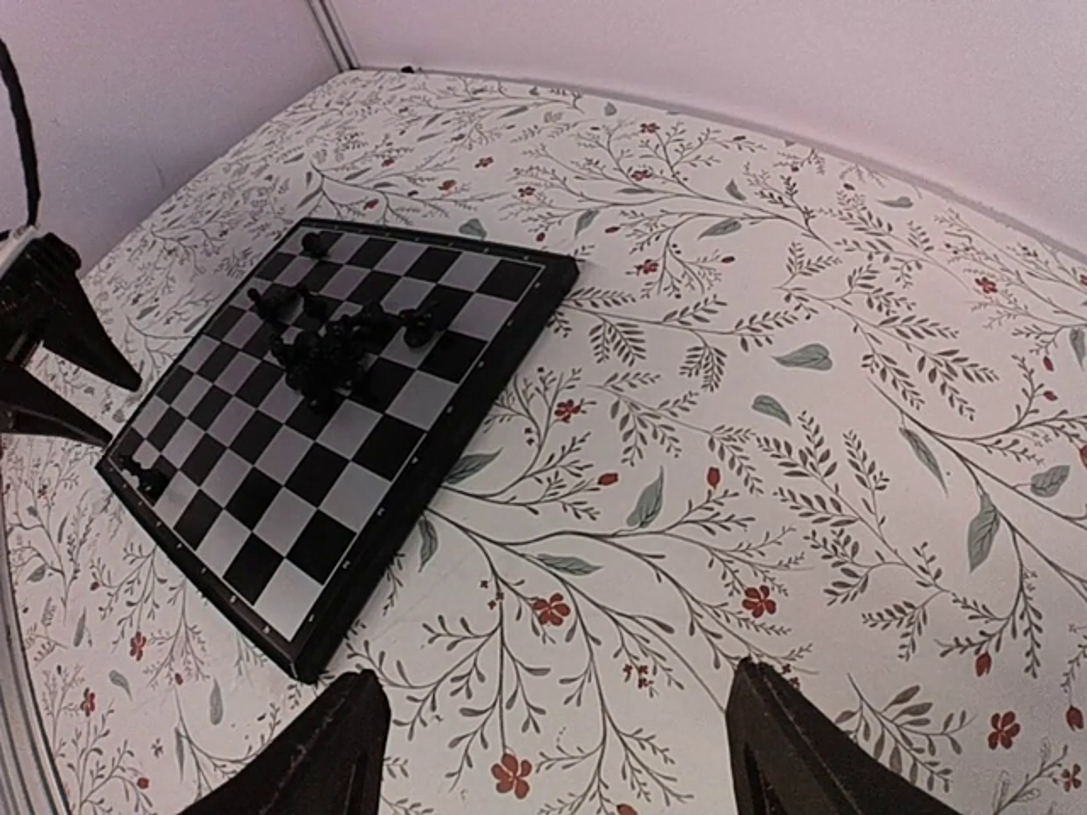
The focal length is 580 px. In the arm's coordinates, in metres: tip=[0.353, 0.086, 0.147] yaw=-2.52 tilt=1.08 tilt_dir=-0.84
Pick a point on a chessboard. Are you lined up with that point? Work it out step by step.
Chessboard: at (281, 501)
Where the gripper would land if lowered vertically: (628, 736)
Error right in the picture ~ -0.176 m
Error up in the picture ~ 0.120 m
Picture right, in the arm's axes = (cos(yaw), sin(yaw)) = (cos(-2.52), sin(-2.52)) = (-0.813, -0.582)
Picture up, in the arm's axes = (-sin(yaw), cos(yaw)) = (0.582, -0.813)
Move = error right * picture right + error up * picture up = -0.176 * (-0.813, -0.582) + 0.120 * (0.582, -0.813) = (0.213, 0.005) m
Goal = tip + move = (0.353, 0.086) + (0.213, 0.005) = (0.566, 0.091) m
Distance to move = sqrt(0.213**2 + 0.005**2) = 0.213 m
Lined up (within 0.02 m)? 0.213 >= 0.02, so no
